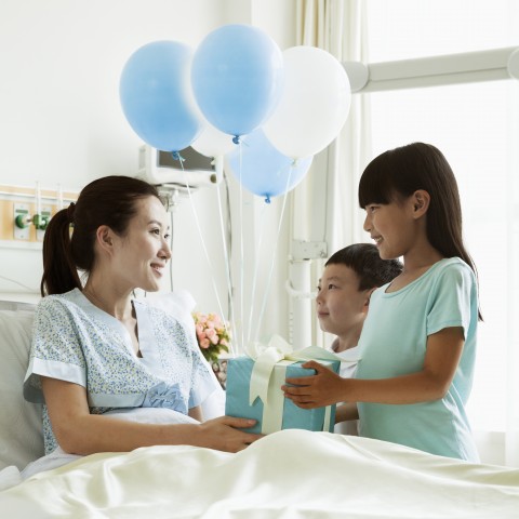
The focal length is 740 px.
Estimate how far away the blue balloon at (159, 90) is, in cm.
218.8
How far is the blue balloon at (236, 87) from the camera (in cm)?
202.5
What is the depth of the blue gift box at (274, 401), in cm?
158.0
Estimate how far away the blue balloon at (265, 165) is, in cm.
247.7
